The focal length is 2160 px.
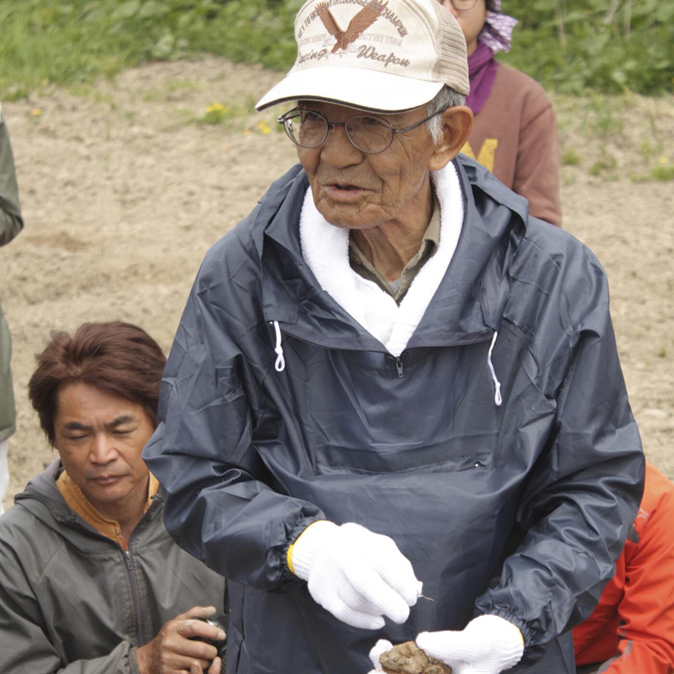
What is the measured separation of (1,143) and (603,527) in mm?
3816

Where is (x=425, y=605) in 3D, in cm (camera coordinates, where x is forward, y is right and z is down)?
(377, 16, 47)

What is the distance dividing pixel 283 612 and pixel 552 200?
3590mm

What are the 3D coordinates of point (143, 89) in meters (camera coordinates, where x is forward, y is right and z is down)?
(16.58, -1.49, -1.90)

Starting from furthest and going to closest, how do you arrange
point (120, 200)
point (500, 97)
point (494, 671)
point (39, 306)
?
point (120, 200), point (39, 306), point (500, 97), point (494, 671)

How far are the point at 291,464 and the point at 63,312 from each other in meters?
7.60

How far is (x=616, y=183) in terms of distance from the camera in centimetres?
1359

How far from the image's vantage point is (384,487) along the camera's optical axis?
370 centimetres

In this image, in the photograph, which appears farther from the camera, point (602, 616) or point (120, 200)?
point (120, 200)

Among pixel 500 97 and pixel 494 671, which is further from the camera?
pixel 500 97

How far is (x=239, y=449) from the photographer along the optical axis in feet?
12.5

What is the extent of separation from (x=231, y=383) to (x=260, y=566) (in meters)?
0.35

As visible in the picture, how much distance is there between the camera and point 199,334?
3.86 m

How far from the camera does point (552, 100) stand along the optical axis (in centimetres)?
1491

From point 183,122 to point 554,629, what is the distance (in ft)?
40.5

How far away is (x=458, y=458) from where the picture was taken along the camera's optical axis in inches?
148

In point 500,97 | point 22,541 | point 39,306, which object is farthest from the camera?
point 39,306

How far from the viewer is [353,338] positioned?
372cm

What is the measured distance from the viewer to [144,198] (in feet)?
45.8

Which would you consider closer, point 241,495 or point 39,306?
point 241,495

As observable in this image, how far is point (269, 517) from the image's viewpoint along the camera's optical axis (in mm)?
3615

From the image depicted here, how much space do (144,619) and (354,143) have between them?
206cm

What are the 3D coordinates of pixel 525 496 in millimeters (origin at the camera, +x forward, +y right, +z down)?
(3902, 341, 288)
